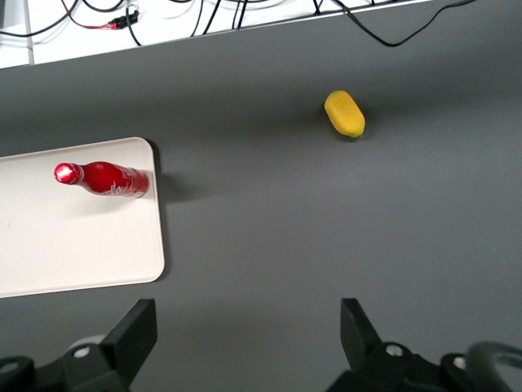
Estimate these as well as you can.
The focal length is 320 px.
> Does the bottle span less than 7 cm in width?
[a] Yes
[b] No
a
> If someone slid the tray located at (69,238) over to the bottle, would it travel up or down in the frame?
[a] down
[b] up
b
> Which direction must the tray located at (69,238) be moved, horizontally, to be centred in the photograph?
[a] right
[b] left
a
